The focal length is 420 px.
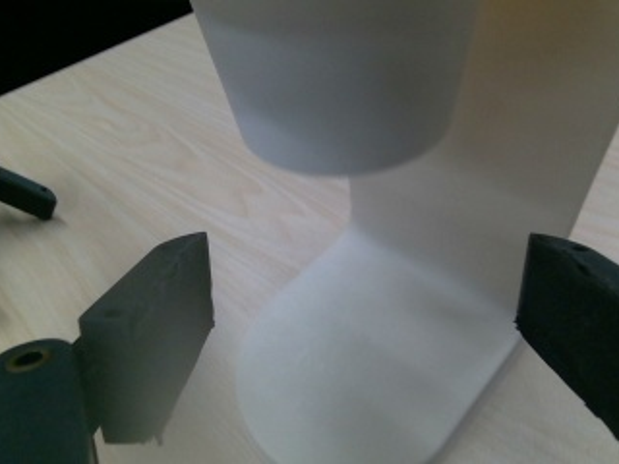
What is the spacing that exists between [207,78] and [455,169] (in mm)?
330

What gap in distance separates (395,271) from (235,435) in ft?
0.341

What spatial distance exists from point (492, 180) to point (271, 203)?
0.494 feet

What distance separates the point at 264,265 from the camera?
239 mm

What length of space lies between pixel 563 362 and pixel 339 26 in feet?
0.266

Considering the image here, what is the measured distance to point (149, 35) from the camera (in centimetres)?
54.6

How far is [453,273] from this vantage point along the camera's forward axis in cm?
19.7

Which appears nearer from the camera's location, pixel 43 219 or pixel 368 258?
pixel 368 258

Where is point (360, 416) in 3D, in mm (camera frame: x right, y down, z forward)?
(20, 73, 164)

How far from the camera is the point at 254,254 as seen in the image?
247 mm

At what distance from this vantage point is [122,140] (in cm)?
36.4

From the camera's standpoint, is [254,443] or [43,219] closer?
[254,443]

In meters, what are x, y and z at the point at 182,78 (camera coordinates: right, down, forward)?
(-0.129, -0.157, 0.435)

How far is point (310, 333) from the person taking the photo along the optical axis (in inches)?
7.59

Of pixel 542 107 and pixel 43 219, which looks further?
pixel 43 219

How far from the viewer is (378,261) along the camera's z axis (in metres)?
0.215

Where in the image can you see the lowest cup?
[345,87]

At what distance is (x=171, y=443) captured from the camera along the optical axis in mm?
178
